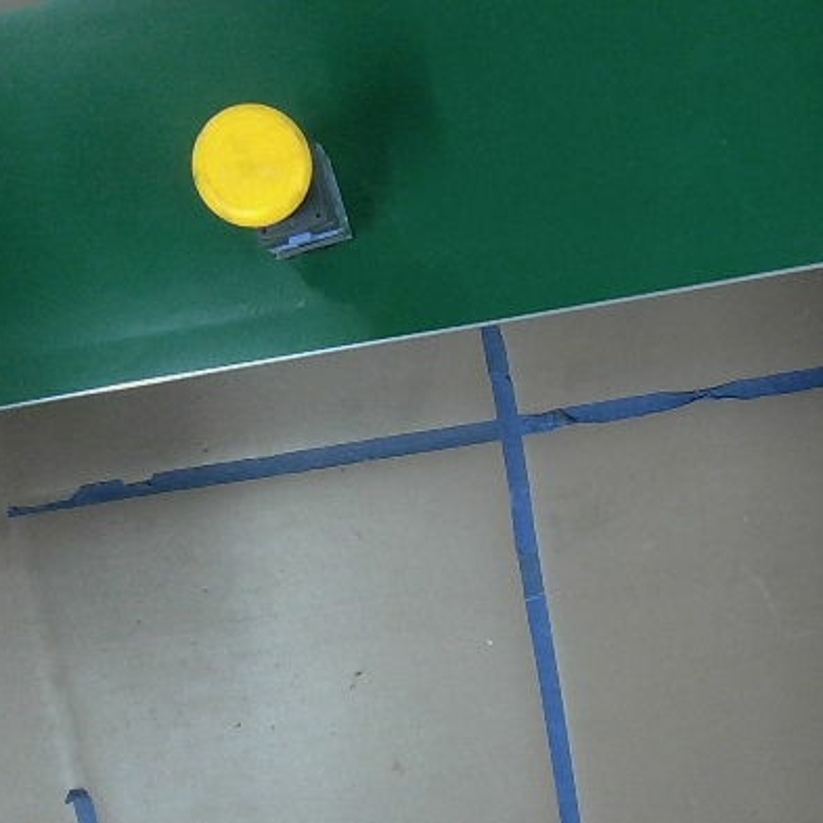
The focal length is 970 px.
To grasp the yellow button seen at x=254, y=156, the gripper must open about 40 millimetres.
